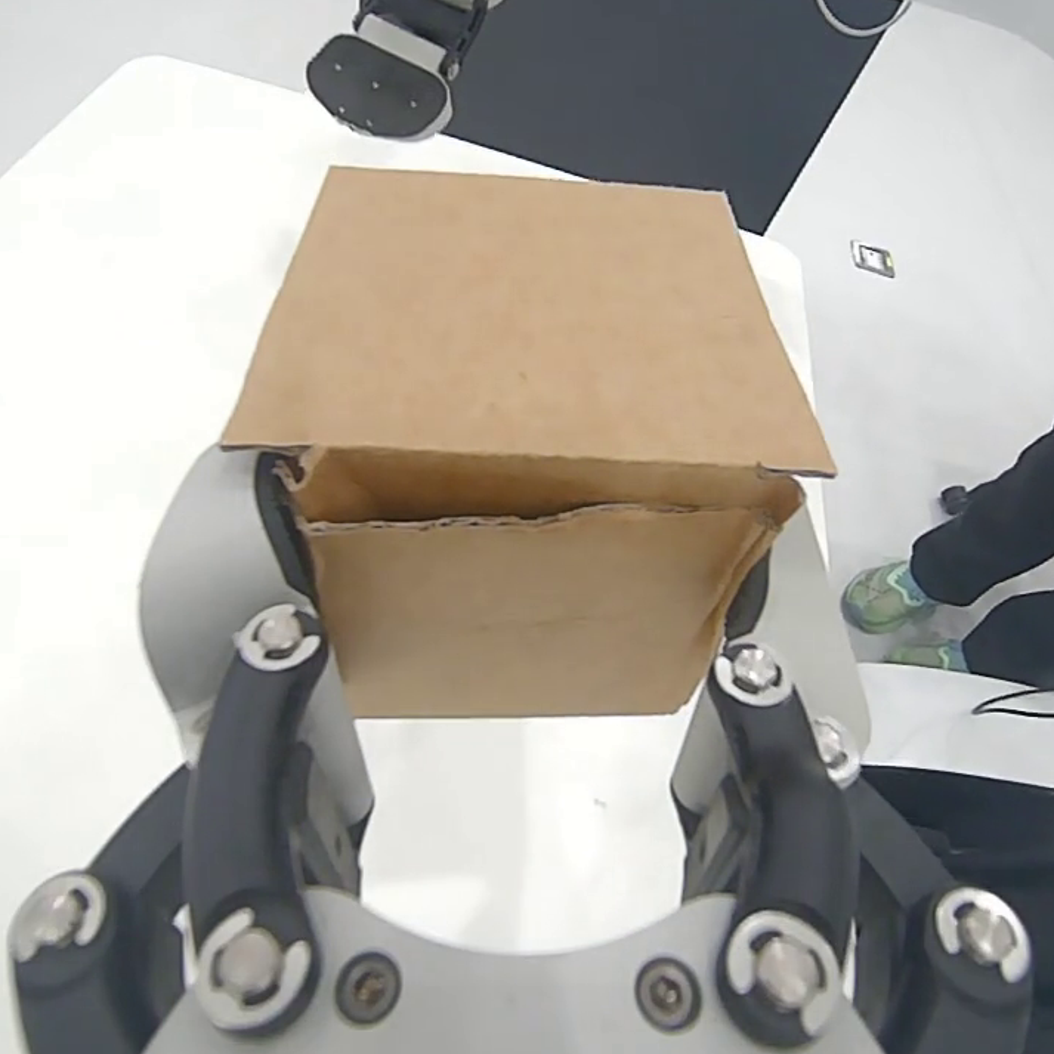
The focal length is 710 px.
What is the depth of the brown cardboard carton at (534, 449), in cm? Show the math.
Physical size ≈ 8.3 cm
Edges: (225, 436), (830, 462)
Apparent size = √((830 − 225)² + (462 − 436)²) = 606 px
Distance from the camera = focal length × physical size / apparent size = 710 × 8.3 / 606 = 9.7 cm
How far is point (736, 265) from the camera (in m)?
0.13
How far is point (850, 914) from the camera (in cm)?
6.4
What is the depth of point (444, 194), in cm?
13.6
